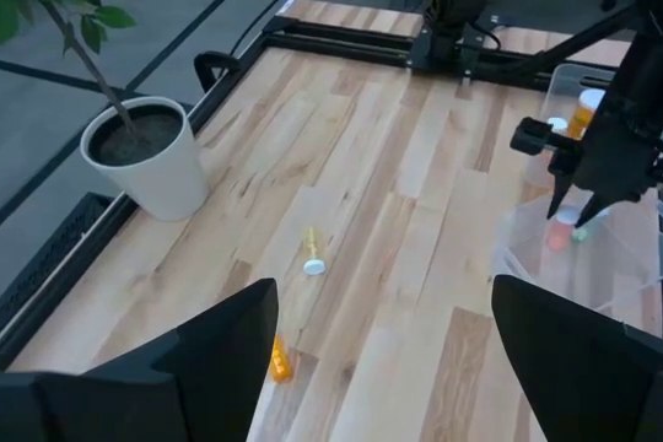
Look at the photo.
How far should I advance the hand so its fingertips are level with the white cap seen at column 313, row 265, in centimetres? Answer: 37.3 cm
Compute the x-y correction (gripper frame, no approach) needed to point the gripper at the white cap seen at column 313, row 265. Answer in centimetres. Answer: left by 5.4 cm, then down by 17.1 cm
